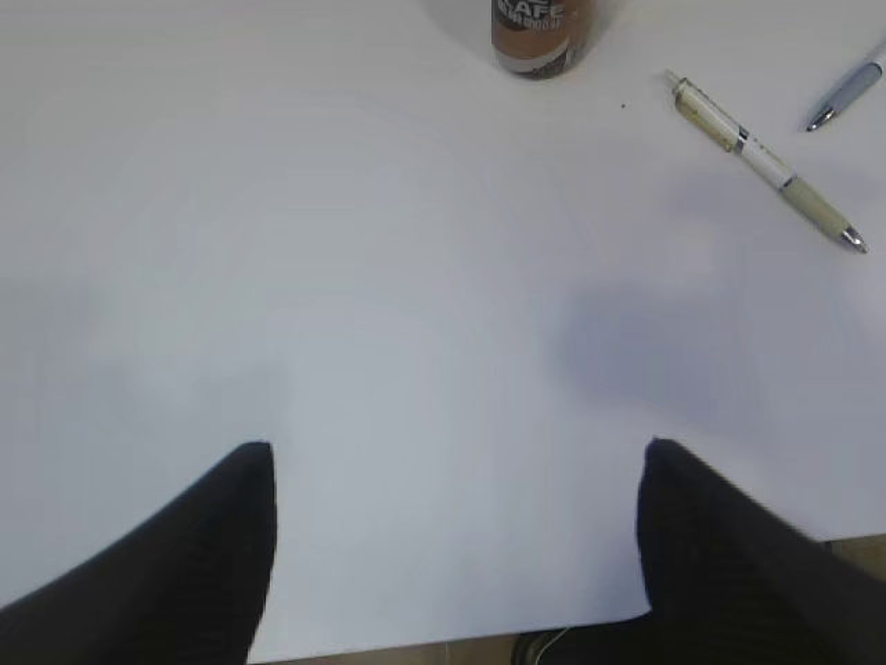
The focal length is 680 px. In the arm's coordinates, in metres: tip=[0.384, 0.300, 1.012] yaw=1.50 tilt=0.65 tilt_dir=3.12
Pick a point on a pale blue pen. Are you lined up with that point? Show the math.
Pale blue pen: pixel (868, 72)
Where the gripper would land if lowered straight down: (466, 502)
Offset right in the picture ~ 0.232 m
Offset up in the picture ~ 0.240 m
Picture right, in the arm's axes = (cos(yaw), sin(yaw)) = (cos(1.50), sin(1.50)) = (0.071, 0.997)
Picture up, in the arm's axes = (-sin(yaw), cos(yaw)) = (-0.997, 0.071)
Move = offset right * picture right + offset up * picture up = 0.232 * (0.071, 0.997) + 0.240 * (-0.997, 0.071) = (-0.223, 0.248) m
Goal = tip + move = (0.384, 0.300) + (-0.223, 0.248) = (0.161, 0.548) m
Length of the move = sqrt((-0.223)**2 + 0.248**2) = 0.334 m
Lined up (within 0.02 m)? 0.334 >= 0.02, so no
